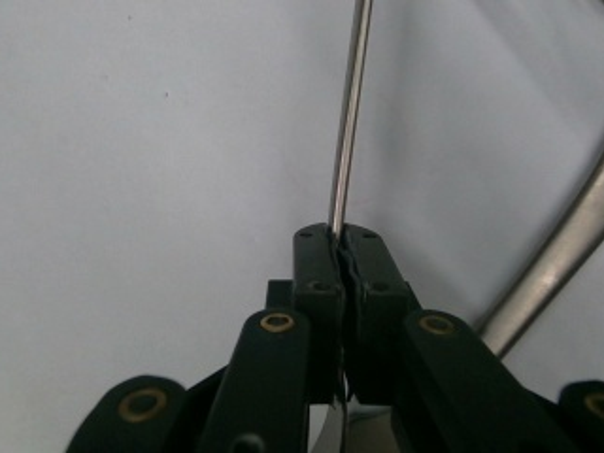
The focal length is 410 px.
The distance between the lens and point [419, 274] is 12.3 centimeters.
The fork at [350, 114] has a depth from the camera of 12.6 centimeters.
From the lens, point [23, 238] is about 13.1 centimeters away.
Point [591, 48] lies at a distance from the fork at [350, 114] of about 7.7 centimeters.
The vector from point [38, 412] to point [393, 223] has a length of 12.5 centimeters.
